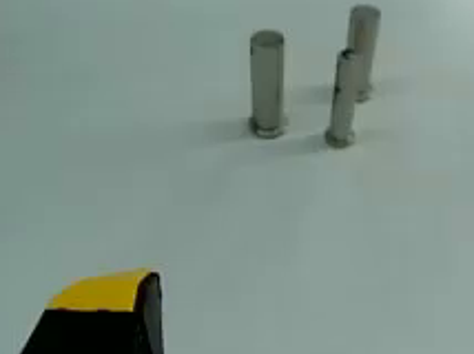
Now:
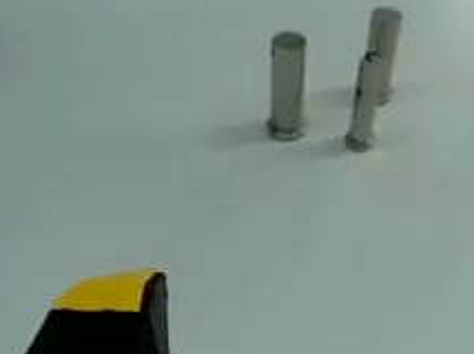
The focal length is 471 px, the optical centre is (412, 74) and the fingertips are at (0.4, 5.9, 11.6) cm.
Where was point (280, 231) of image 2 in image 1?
[260, 229]
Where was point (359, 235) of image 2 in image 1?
[339, 233]
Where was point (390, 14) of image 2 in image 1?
[369, 11]
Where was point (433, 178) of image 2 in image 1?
[413, 174]
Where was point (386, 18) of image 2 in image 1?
[364, 16]
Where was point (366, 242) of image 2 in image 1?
[346, 239]
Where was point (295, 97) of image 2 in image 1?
[275, 94]
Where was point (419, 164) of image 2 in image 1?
[402, 160]
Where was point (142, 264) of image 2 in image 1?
[136, 264]
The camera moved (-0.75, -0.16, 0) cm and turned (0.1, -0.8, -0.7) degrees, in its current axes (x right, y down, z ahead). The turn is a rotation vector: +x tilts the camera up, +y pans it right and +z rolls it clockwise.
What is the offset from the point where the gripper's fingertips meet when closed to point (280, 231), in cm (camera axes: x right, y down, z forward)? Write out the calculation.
Same point in image 1: (260, 229)
Lens distortion: too large to triangulate
Estimated depth ≈ 22.4 cm
Right of the camera ≈ -6.7 cm
Down from the camera ≈ 8.0 cm
Offset = (right, down, depth) - fingertips = (-6.7, 8.0, 22.4) - (0.4, 5.9, 11.6) = (-7.1, 2.1, 10.8) cm
Between the fingers? no
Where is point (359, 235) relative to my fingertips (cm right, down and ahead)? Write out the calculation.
Same point in image 1: (339, 233)
Lens distortion: too large to triangulate
Estimated depth ≈ 23.2 cm
Right of the camera ≈ -2.7 cm
Down from the camera ≈ 8.3 cm
Offset = (right, down, depth) - fingertips = (-2.7, 8.3, 23.2) - (0.4, 5.9, 11.6) = (-3.1, 2.4, 11.6) cm
Between the fingers? no
